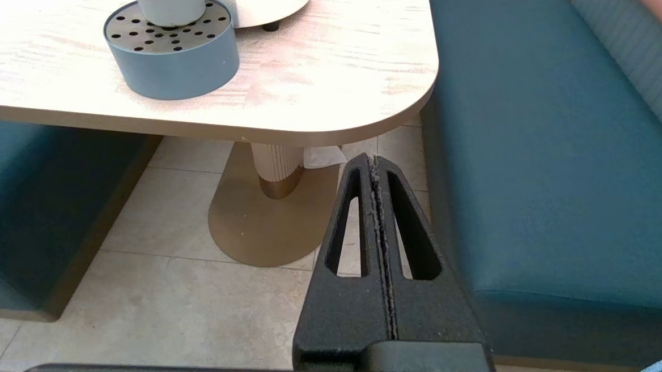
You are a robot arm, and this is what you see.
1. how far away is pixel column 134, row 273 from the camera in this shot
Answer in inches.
39.0
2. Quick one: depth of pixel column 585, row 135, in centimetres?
74.9
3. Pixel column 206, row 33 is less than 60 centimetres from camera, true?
Yes.
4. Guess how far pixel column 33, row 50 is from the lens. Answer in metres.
0.412
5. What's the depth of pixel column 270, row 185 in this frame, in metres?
1.138
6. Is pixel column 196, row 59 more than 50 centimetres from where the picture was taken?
No.
